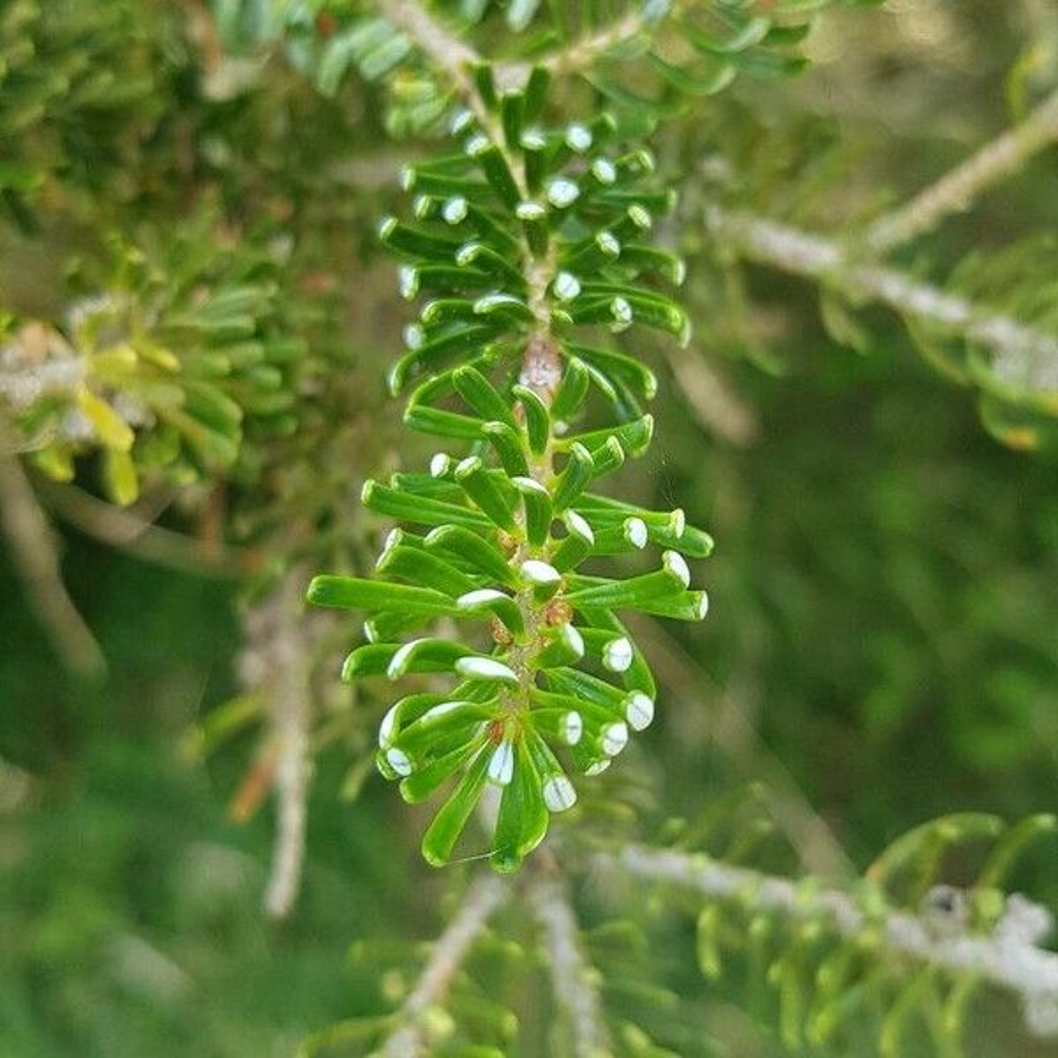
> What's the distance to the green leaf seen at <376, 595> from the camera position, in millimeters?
~203 millimetres.
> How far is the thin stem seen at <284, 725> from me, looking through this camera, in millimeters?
~319 millimetres.
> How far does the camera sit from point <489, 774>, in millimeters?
~203 millimetres.
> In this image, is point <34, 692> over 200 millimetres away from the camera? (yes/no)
Yes.
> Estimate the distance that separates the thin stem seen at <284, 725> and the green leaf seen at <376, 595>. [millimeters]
~121 millimetres.
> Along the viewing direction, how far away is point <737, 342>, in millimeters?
~319 millimetres.
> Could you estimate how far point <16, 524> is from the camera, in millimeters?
~386 millimetres.
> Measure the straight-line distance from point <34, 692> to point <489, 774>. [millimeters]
~244 millimetres.
